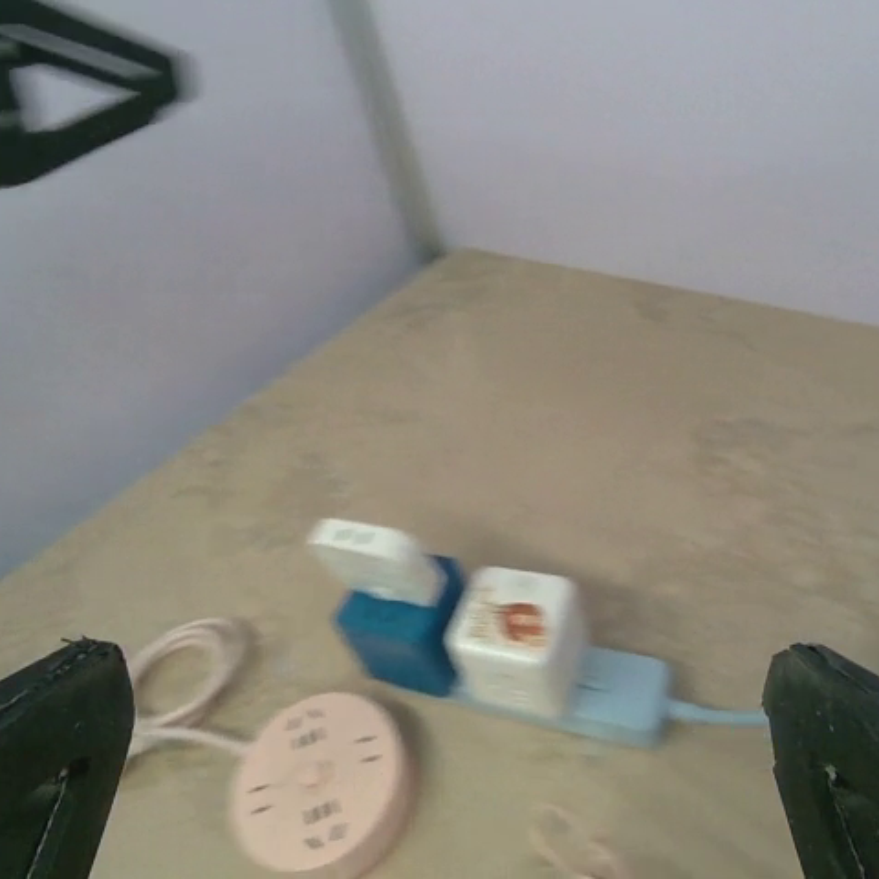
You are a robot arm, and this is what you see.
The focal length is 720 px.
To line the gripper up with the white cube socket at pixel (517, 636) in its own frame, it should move 3.5 cm right and 18.0 cm down.
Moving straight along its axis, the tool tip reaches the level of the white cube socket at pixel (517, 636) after 21.2 cm.
